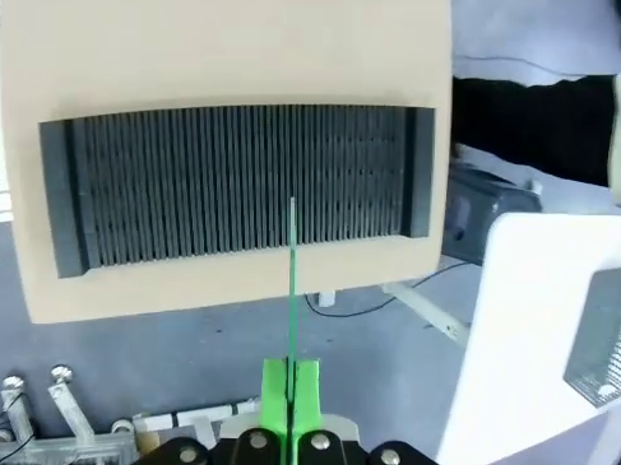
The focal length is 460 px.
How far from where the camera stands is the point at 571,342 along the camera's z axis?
93.6 cm

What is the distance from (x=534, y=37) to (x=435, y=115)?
1.621 meters

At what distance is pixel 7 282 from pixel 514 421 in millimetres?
1539

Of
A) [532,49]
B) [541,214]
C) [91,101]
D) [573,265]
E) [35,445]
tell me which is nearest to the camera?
[91,101]

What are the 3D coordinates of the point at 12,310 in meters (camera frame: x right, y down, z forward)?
(-0.995, 0.248, 1.280)

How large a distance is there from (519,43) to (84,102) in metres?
1.856

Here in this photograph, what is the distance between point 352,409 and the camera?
1923 millimetres

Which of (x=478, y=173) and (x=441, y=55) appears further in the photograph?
(x=478, y=173)

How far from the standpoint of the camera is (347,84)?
1.895 feet

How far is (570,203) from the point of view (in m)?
2.106

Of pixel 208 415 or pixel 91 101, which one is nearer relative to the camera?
pixel 91 101

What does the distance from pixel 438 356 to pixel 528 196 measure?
96.0 centimetres

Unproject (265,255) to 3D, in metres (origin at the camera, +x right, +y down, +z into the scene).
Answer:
(-0.058, 0.030, 0.596)

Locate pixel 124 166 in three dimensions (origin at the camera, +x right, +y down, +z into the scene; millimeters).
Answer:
(-209, -77, 483)

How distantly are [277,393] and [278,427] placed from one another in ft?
0.046

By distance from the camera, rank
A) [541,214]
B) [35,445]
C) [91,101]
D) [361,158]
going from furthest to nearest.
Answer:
[35,445]
[541,214]
[361,158]
[91,101]

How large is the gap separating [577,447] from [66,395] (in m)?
3.596

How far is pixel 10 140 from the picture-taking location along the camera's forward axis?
0.445 metres

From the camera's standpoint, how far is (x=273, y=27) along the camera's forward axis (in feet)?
1.717

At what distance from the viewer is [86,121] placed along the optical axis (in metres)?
0.454

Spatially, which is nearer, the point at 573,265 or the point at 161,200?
the point at 161,200

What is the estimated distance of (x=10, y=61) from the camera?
1.378 ft

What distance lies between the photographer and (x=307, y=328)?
1729 millimetres
